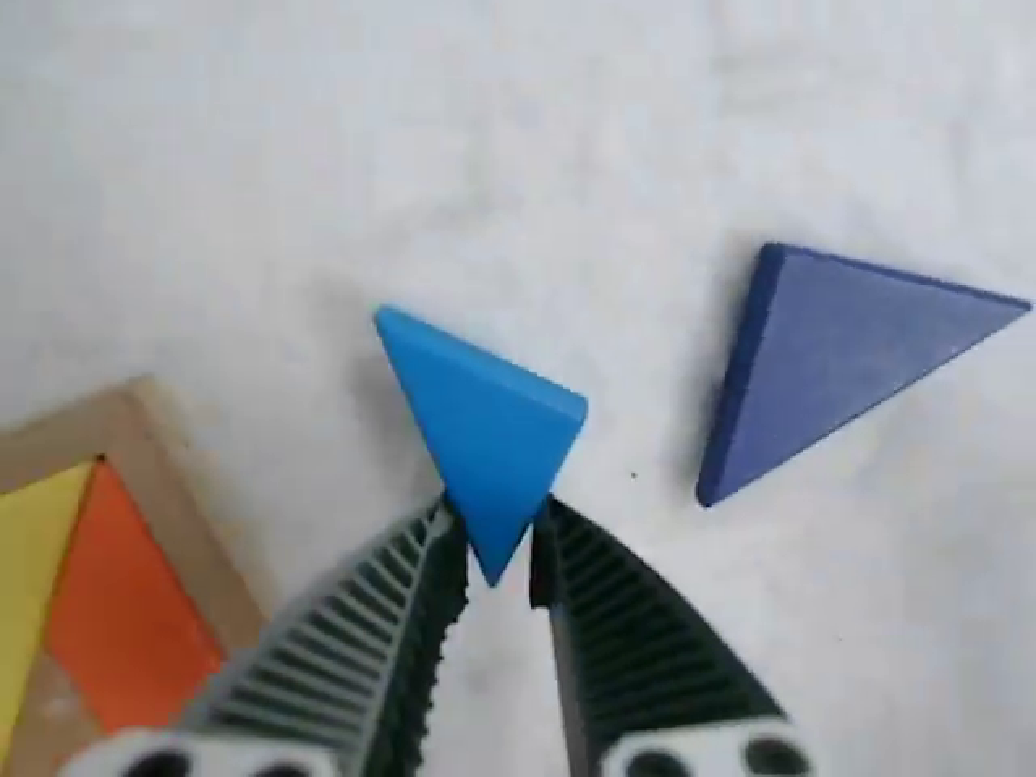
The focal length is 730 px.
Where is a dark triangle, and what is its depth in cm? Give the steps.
Location: (834, 365)
Opposite edges: (767, 243), (869, 409)
Size in pixels = √((869 − 767)² + (409 − 243)²) = 195 px
True size ≈ 3.4 cm
Depth = focal length × true size / size in pixels = 730 × 3.4 / 195 = 12.7 cm
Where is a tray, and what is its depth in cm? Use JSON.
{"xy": [170, 476], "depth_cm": 12.4}
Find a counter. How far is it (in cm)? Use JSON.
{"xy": [488, 146], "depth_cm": 11.1}
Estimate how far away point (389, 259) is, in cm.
11.6
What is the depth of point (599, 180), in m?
0.113
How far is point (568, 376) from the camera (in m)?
0.124
